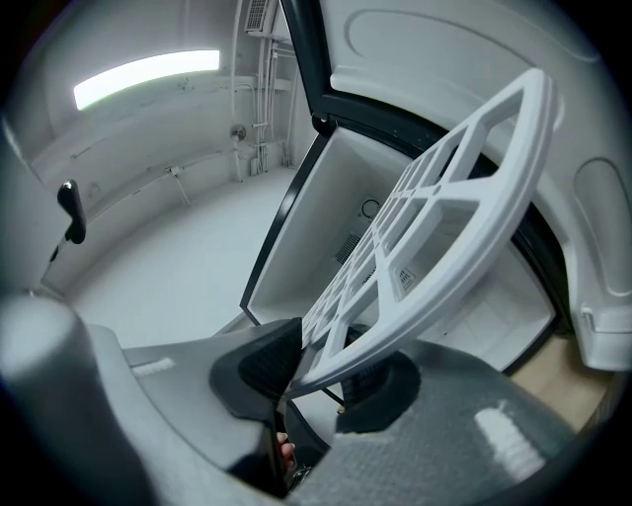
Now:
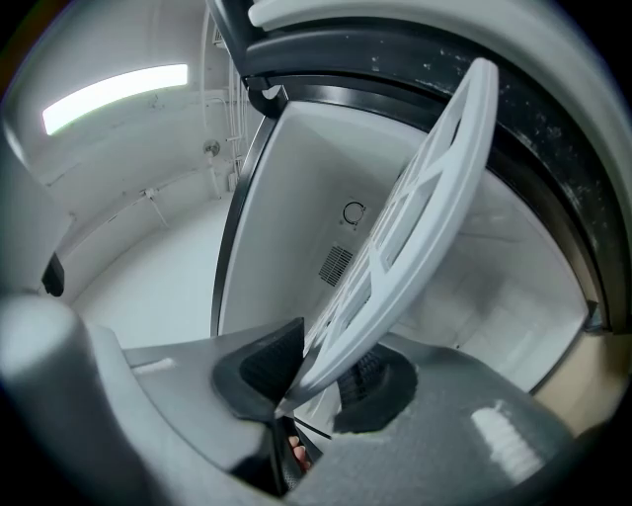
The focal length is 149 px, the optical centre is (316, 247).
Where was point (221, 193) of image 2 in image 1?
[243, 176]
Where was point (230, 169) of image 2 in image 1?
[253, 154]
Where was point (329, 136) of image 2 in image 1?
[361, 154]
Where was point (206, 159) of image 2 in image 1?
[232, 143]
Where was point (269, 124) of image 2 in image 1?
[321, 140]
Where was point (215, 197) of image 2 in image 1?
[237, 180]
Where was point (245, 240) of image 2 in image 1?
[294, 218]
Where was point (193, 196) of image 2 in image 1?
[215, 177]
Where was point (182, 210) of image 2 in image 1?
[203, 189]
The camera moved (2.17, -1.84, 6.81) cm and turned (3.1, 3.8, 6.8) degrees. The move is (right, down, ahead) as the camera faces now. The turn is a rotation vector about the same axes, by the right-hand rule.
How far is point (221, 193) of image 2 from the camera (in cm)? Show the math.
Match in image 1: (243, 176)
Lens distortion: too large to triangulate
Depth ≈ 165.9 cm
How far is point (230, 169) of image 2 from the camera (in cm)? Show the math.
Match in image 1: (253, 154)
Lens distortion: too large to triangulate
Depth ≈ 159.2 cm
